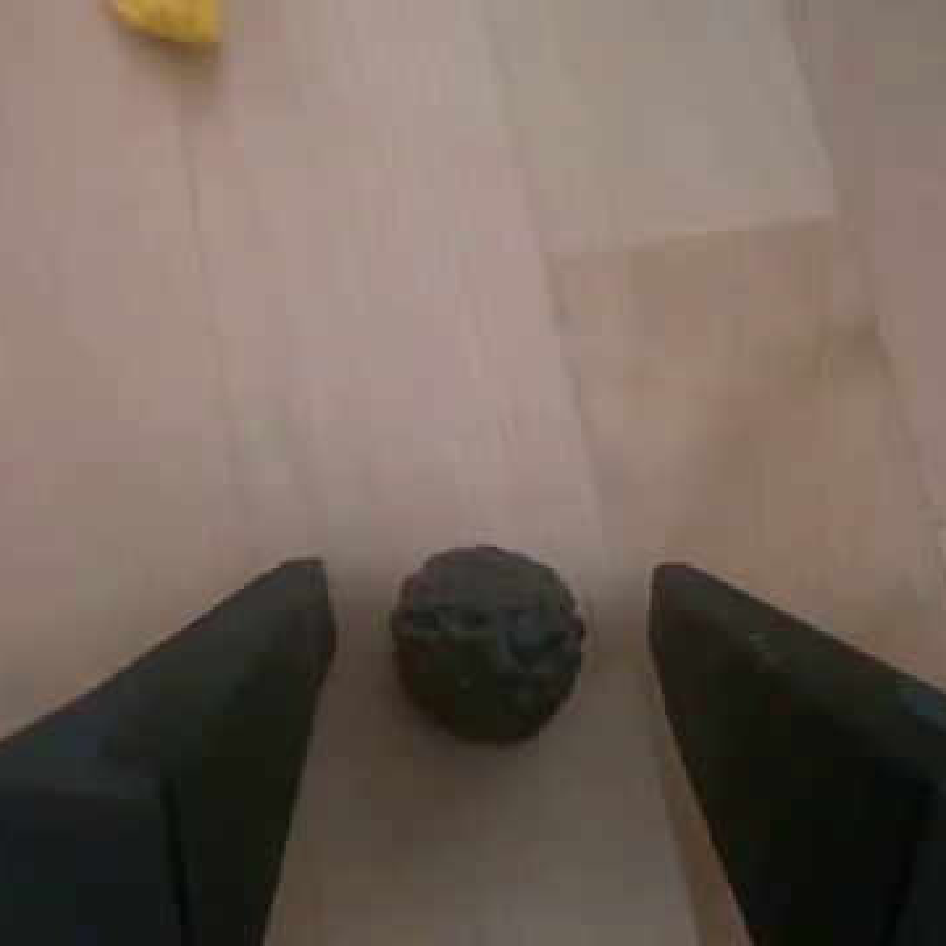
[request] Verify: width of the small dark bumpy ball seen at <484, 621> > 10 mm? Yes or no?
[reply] Yes
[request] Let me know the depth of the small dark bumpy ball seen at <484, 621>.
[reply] About 4.0 in
